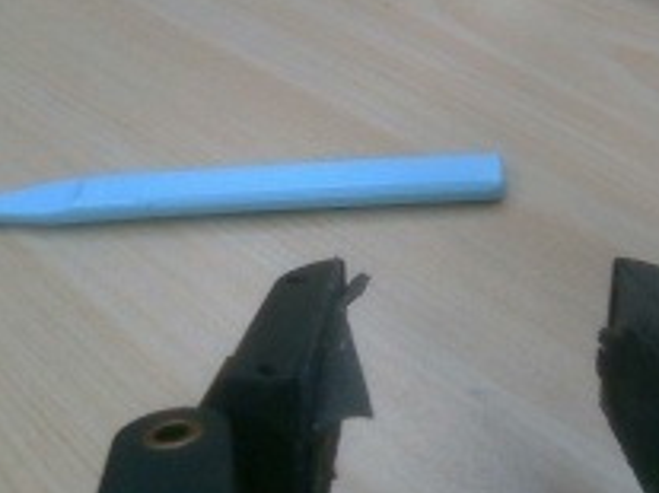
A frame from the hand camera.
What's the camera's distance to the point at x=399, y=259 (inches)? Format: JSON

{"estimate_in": 6.2}

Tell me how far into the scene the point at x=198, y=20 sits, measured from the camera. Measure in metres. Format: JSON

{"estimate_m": 0.230}

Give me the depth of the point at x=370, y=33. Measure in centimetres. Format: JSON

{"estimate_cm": 21.4}

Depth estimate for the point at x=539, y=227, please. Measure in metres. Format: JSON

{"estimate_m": 0.158}

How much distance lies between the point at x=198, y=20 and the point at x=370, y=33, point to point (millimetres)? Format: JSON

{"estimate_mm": 57}

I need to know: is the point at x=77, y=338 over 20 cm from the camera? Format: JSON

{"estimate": false}

